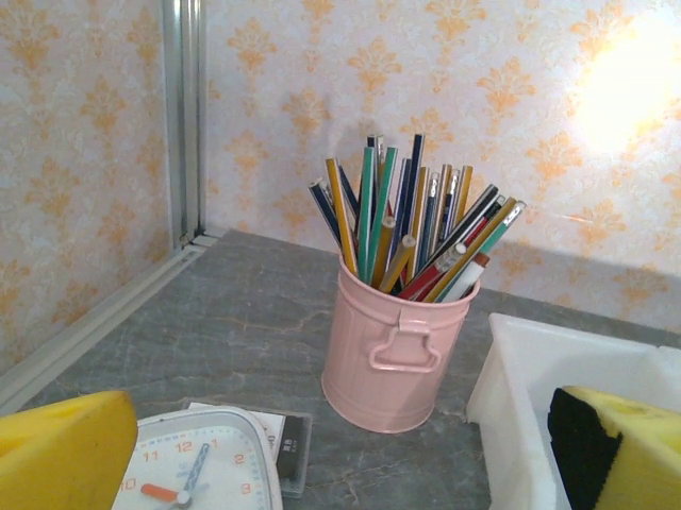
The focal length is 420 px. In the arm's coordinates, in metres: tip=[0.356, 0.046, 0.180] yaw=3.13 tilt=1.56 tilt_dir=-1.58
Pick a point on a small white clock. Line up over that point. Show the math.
Small white clock: pixel (197, 468)
Going straight down, the gripper lands: below the image
Error right in the image: about -0.055 m
Error up in the image: about 0.073 m
Image right, in the arm's axes = (cos(yaw), sin(yaw)) = (cos(3.13), sin(3.13)) = (-1.000, 0.012)
Image up, in the arm's axes = (-sin(yaw), cos(yaw)) = (-0.012, -1.000)
Move = error right * image right + error up * image up = -0.055 * (-1.000, 0.012) + 0.073 * (-0.012, -1.000) = (0.054, -0.074) m
Target = tip + move = (0.356, 0.046) + (0.054, -0.074) = (0.410, -0.028) m
Distance to move = sqrt(0.054^2 + (-0.074)^2) = 0.092 m
Lined up before the move (within 0.02 m)? 0.092 >= 0.02, so no
